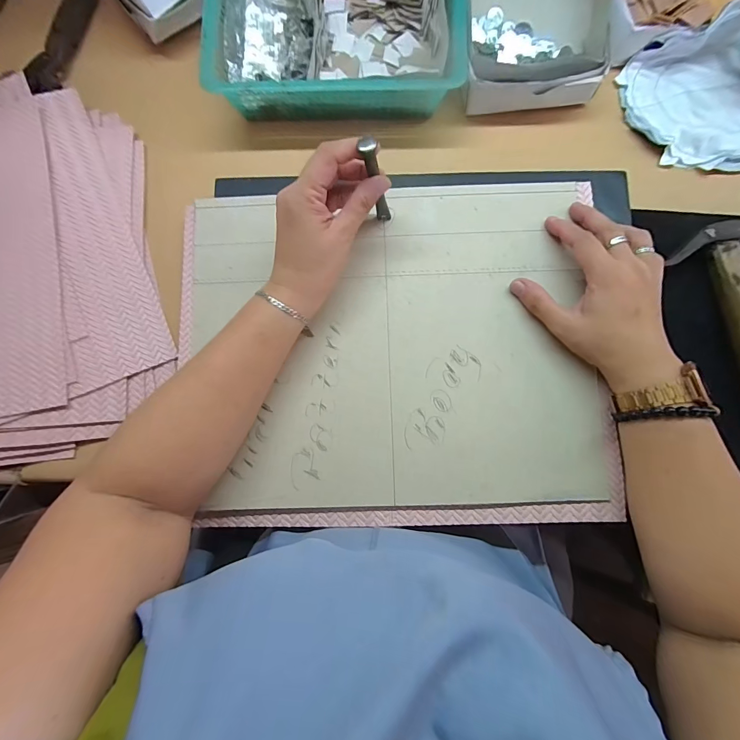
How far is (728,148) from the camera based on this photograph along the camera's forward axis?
352 mm

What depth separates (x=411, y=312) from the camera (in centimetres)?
33.0

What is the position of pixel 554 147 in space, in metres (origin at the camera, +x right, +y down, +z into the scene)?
(0.193, -0.232, 0.370)

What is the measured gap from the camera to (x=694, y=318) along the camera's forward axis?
37.5cm

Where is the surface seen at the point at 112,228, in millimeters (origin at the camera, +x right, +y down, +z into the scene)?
(-264, -145, 364)

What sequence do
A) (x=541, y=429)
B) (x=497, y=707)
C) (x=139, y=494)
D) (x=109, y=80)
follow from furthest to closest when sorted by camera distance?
(x=109, y=80) → (x=541, y=429) → (x=139, y=494) → (x=497, y=707)

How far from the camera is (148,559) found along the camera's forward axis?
22.6 centimetres

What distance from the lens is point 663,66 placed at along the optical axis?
0.371 meters

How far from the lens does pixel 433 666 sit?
146 mm

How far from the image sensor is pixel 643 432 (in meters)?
0.277

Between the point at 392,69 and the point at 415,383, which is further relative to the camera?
the point at 392,69

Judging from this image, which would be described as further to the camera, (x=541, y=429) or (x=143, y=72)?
(x=143, y=72)

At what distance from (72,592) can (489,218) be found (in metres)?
0.404

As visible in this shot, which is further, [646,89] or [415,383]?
[646,89]

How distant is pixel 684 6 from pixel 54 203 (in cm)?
63.9

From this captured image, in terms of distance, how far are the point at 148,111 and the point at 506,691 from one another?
563 mm

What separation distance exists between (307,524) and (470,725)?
0.202 meters

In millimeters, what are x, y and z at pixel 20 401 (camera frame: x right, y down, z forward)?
(-323, 29, 327)

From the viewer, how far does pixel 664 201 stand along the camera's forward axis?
365 mm

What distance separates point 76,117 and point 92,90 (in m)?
0.037

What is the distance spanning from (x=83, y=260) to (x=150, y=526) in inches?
10.97

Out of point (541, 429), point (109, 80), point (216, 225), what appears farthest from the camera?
point (109, 80)

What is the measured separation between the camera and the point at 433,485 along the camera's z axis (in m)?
0.312
